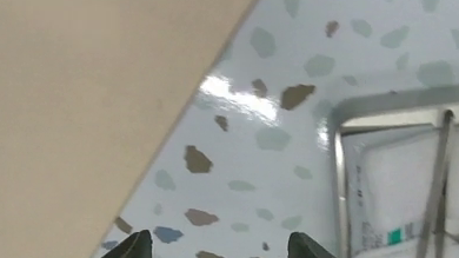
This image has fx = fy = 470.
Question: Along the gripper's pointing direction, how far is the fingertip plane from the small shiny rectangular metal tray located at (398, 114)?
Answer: I'd say 0.102 m.

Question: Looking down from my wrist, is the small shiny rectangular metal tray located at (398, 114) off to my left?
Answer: No

